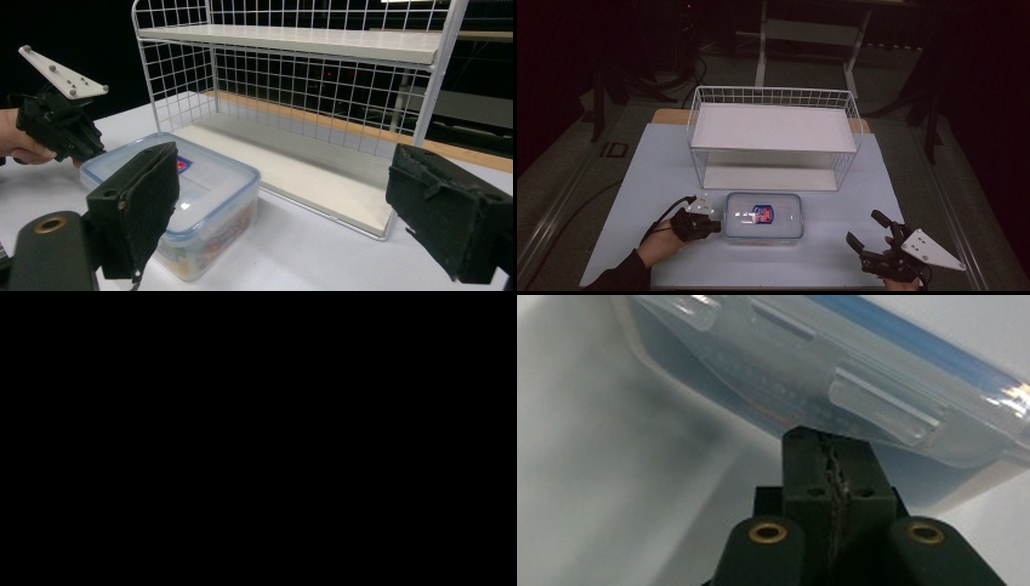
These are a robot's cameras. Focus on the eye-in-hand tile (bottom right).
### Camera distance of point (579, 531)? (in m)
0.119

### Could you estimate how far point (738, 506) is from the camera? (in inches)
4.9

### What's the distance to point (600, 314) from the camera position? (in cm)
14.7

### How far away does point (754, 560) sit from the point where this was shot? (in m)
0.065

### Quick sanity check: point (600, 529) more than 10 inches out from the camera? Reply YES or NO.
NO.

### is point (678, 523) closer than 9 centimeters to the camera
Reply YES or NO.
NO.

